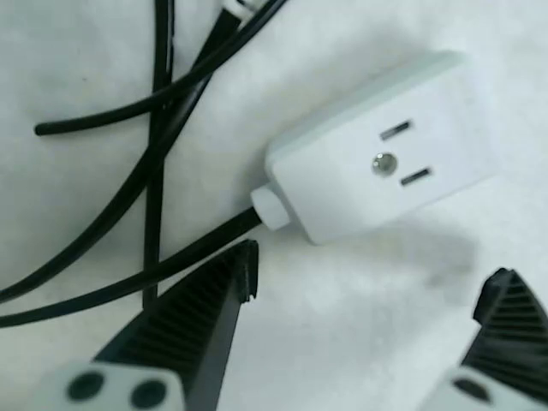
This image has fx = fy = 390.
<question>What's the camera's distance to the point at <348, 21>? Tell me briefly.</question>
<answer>Looks like 0.101 m.</answer>
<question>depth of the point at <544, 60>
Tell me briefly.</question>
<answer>The camera is 0.102 m from the point at <544, 60>.</answer>
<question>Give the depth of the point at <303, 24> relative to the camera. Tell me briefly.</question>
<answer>That's 0.102 m.</answer>
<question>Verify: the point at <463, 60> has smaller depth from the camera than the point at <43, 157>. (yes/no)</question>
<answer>yes</answer>
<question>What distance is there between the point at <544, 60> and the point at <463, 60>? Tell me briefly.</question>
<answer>Around 0.035 m.</answer>
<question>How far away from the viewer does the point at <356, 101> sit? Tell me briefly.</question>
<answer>It's 0.091 m away.</answer>
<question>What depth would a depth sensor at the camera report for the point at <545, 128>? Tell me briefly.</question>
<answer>0.107 m.</answer>
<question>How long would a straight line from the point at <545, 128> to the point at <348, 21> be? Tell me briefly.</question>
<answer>That's roughly 0.062 m.</answer>
